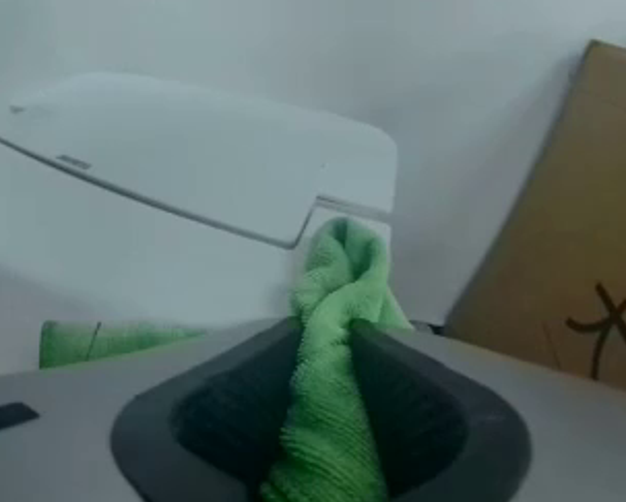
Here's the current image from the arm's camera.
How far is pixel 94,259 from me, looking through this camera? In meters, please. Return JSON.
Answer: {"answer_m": 0.139}
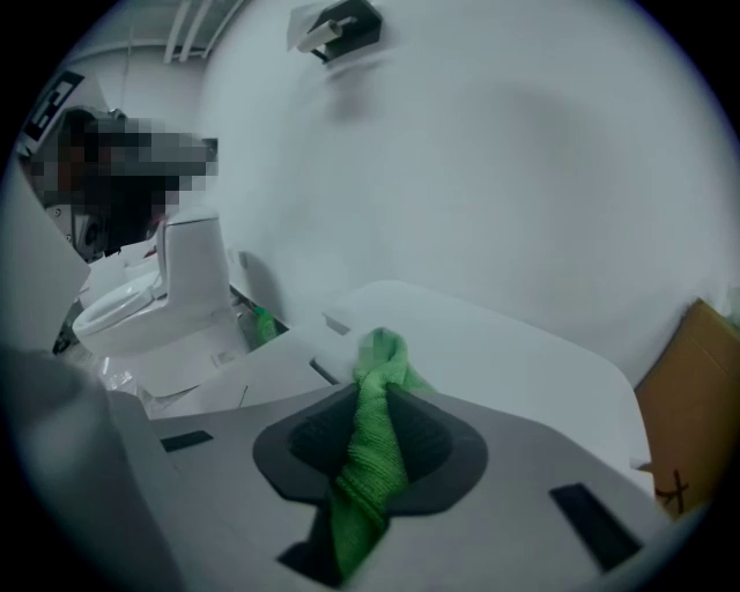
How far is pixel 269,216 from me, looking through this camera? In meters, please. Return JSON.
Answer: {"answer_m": 0.570}
